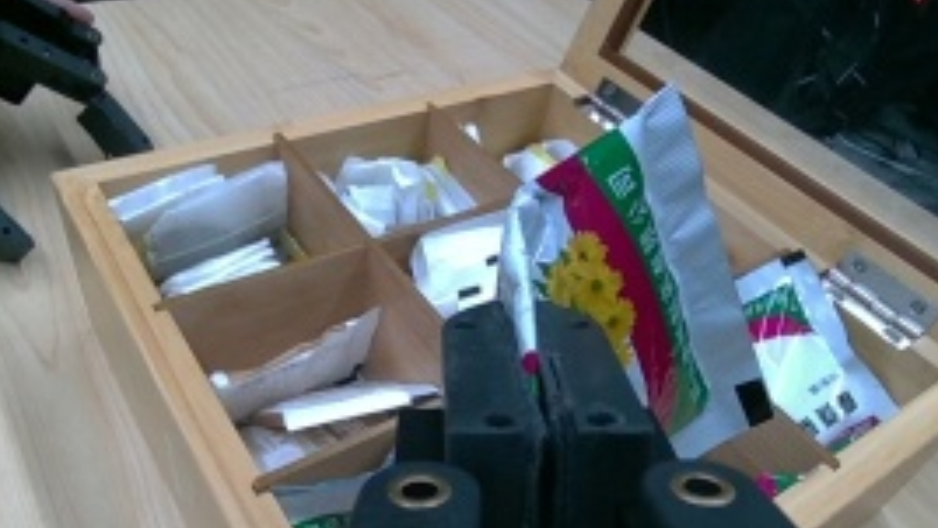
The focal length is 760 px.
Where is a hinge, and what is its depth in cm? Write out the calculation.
Pixel: (866, 288)
Opposite edges: (833, 268), (921, 331)
Apparent size = √((921 − 833)² + (331 − 268)²) = 108 px
Physical size ≈ 3.6 cm
Distance from the camera = focal length × physical size ÷ apparent size = 760 × 3.6 ÷ 108 = 25.3 cm
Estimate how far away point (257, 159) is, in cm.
28.8
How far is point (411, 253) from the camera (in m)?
0.265
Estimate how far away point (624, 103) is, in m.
0.343
